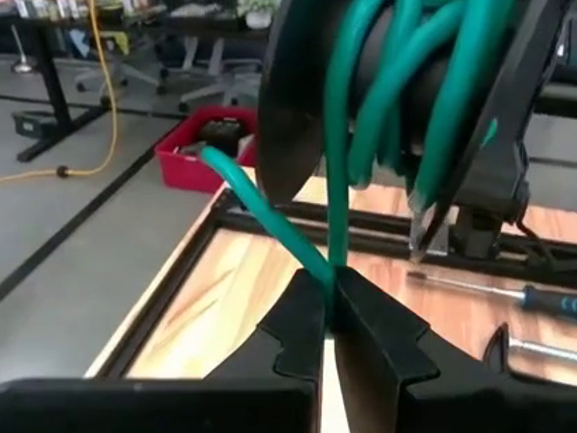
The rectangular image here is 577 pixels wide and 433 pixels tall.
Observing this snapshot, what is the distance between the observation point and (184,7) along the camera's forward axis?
192.5cm

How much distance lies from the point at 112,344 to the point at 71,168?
7.212ft

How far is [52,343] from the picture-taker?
4.908ft

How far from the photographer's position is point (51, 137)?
268.2 cm

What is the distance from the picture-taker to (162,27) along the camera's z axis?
1831 mm

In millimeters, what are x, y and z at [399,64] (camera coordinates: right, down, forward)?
(22, -30, 90)

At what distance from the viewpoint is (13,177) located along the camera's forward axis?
2356 millimetres

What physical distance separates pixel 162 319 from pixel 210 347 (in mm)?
76

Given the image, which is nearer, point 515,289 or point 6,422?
point 6,422

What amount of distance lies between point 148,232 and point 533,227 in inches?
63.82

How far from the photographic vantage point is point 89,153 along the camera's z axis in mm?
2583

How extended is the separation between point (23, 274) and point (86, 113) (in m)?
1.527

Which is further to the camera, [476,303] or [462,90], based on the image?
[476,303]

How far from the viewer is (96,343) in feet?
4.917

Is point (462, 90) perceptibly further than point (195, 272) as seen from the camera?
No

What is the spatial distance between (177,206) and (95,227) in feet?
1.231

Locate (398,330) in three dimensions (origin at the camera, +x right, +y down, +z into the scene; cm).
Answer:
(1.7, 1.8, 7.3)

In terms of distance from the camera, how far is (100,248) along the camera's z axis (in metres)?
1.890

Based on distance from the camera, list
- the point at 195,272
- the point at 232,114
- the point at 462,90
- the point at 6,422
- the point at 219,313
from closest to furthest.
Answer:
the point at 6,422 → the point at 462,90 → the point at 219,313 → the point at 195,272 → the point at 232,114

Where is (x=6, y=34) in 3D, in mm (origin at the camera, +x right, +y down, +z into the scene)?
(-2461, -1588, 3847)

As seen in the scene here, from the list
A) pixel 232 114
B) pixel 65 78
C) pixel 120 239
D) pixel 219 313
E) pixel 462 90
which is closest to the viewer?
pixel 462 90

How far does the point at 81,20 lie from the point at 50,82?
89.6 centimetres

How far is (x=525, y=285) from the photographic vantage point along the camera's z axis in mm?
586
